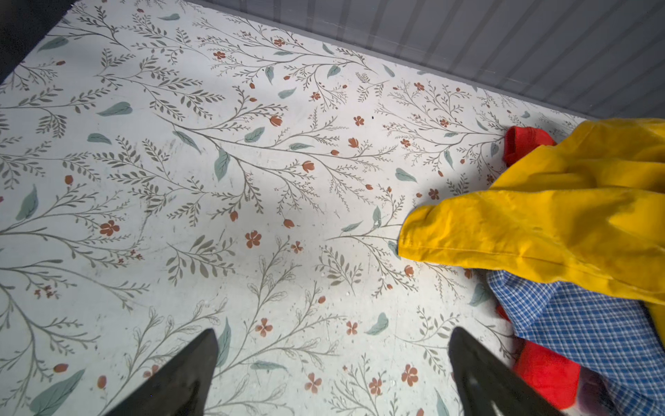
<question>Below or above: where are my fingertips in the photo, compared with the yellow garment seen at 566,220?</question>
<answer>below</answer>
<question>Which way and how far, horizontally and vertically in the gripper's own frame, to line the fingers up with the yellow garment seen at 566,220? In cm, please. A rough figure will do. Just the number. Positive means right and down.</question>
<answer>(23, 2)</answer>
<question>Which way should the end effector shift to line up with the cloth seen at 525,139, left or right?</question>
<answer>right</answer>
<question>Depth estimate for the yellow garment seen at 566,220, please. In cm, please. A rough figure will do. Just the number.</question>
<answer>23</answer>
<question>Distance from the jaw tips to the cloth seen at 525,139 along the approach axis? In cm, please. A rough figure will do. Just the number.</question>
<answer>29</answer>
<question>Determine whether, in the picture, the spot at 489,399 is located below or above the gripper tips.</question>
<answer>below</answer>
